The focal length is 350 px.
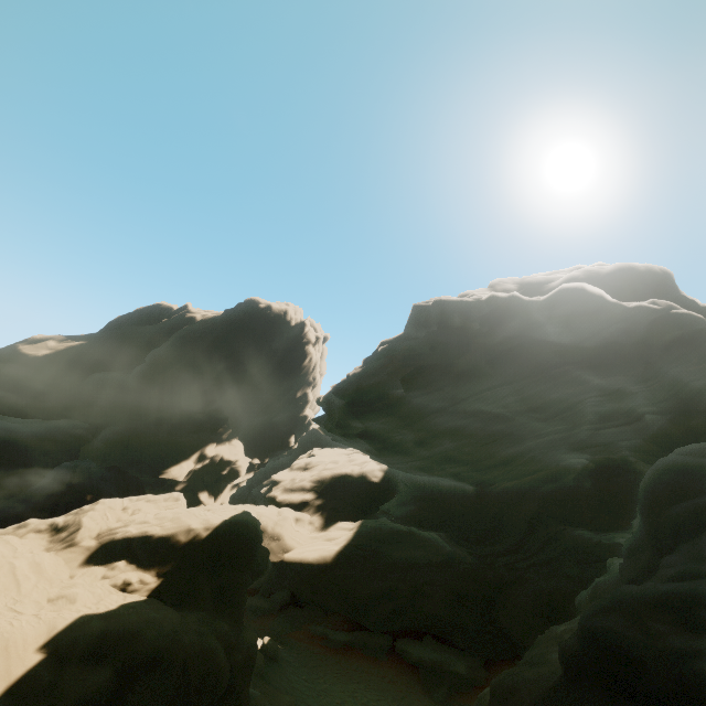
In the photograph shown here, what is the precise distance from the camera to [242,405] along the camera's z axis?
146 ft

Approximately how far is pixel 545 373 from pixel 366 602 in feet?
61.8

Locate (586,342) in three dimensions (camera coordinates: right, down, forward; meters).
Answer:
(9.97, -0.45, 15.08)

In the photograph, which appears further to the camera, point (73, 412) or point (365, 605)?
point (73, 412)

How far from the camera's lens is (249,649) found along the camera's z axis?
12250 millimetres

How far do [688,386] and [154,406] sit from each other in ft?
146

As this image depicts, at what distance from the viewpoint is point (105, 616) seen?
1062cm

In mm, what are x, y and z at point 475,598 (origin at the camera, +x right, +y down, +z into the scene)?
(7470, 14906, 21438)

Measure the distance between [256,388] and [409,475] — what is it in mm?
26156

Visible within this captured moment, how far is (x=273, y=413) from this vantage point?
168 feet

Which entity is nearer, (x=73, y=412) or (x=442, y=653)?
(x=442, y=653)

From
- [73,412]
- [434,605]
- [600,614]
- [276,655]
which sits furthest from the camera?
[73,412]

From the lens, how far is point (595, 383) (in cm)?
1584

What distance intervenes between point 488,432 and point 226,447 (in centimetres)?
3128

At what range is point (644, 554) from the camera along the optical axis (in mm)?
7031

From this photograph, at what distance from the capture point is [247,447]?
157 ft

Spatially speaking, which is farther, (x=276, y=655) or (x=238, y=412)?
(x=238, y=412)

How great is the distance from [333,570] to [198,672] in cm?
1692

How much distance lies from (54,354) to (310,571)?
141 feet

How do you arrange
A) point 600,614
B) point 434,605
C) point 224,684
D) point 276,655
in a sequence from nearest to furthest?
point 600,614 → point 224,684 → point 276,655 → point 434,605

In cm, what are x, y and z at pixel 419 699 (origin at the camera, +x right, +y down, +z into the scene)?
(339, 1760, 1791)

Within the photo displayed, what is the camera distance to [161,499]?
17.8m

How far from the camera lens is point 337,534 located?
1181 inches
